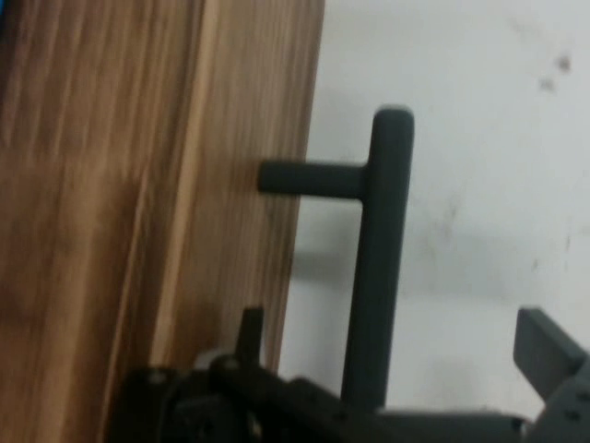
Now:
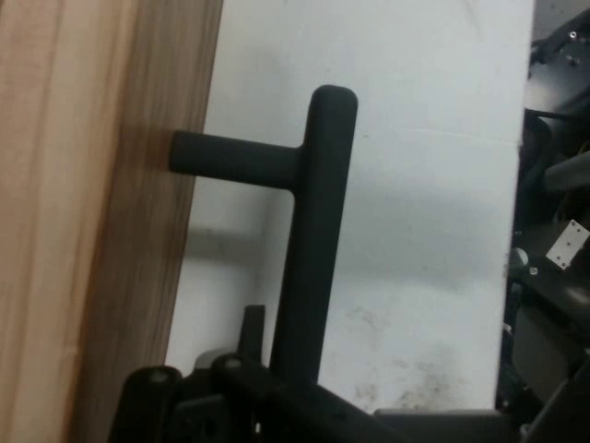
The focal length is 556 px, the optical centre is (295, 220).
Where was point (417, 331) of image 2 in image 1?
out of view
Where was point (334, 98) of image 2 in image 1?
moved
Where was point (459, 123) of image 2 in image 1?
out of view
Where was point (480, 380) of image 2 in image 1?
out of view
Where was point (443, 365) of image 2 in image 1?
out of view
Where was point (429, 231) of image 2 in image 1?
out of view
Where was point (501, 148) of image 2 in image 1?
out of view
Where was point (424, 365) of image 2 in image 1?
out of view
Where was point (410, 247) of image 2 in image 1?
out of view
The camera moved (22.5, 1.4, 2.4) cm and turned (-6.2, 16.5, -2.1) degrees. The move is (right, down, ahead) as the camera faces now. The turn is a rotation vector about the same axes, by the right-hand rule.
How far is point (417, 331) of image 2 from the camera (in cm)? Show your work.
In image 1: out of view, so can't triangulate
Depth ≈ 24.9 cm
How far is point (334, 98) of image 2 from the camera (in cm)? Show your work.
In image 1: it moved, so can't triangulate
Depth ≈ 16.0 cm
